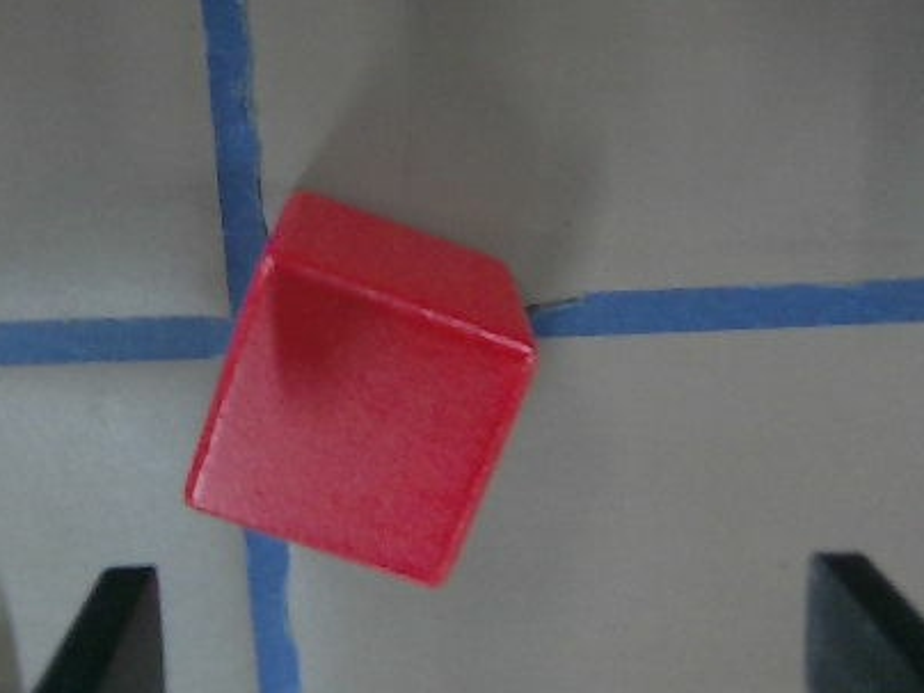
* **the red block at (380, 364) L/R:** Left
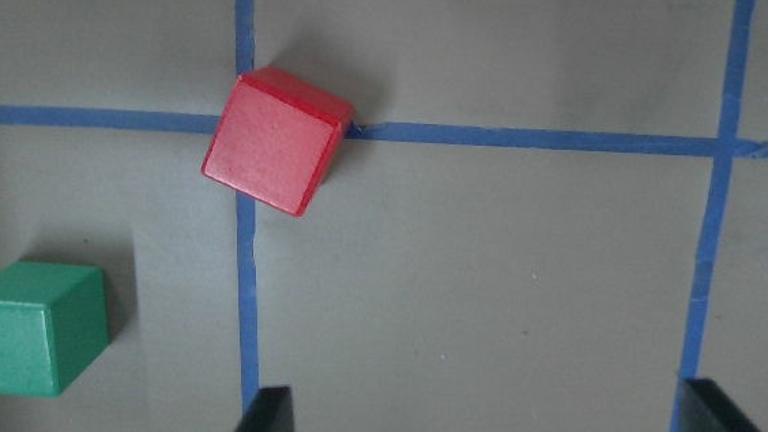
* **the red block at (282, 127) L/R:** Left
